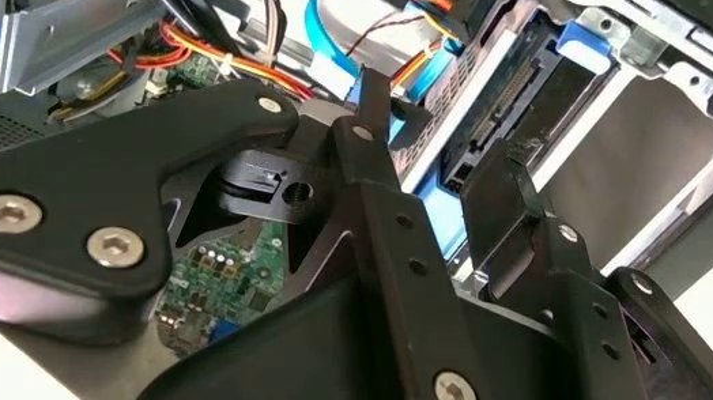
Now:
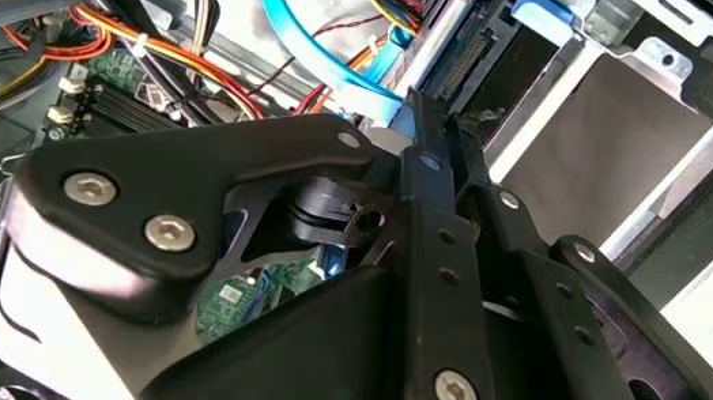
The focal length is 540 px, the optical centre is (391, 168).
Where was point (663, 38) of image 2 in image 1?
[690, 63]
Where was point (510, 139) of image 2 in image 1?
[554, 147]
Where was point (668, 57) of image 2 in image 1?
[695, 78]
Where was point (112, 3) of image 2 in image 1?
[200, 27]
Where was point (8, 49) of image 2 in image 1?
[100, 58]
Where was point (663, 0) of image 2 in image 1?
[689, 37]
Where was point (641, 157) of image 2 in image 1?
[673, 153]
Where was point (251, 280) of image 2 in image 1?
hidden
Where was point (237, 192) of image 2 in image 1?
on the gripper
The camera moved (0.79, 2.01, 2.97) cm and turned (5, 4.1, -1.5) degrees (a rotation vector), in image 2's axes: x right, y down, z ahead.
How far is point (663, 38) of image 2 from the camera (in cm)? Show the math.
Same point in image 1: (690, 63)
Lens distortion: small
Corrected for the turn = (690, 63) rotated by (-5, -4.1, 1.5) degrees = (640, 121)
Shift in y = 121 - 38 = 83 px
Pixels from centre = 121 - 168 = -47 px
Depth = (focal length · move down - pixels from centre · move ahead) / shift = (540 · 2.01 - (-47) · 2.97) / 83 = (1085.4 - (-139.59)) / 83 = 1224.99 / 83 = 14.8 cm
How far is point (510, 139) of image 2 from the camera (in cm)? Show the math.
Same point in image 1: (554, 147)
Lens distortion: small
Corrected for the turn = (554, 147) rotated by (-5, -4.1, 1.5) degrees = (513, 198)
Shift in y = 198 - 139 = 59 px
Pixels from centre = 198 - 168 = 30 px
Depth = (focal length · move down - pixels from centre · move ahead) / shift = (540 · 2.01 - 30 · 2.97) / 59 = (1085.4 - 89.1) / 59 = 996.3 / 59 = 16.9 cm
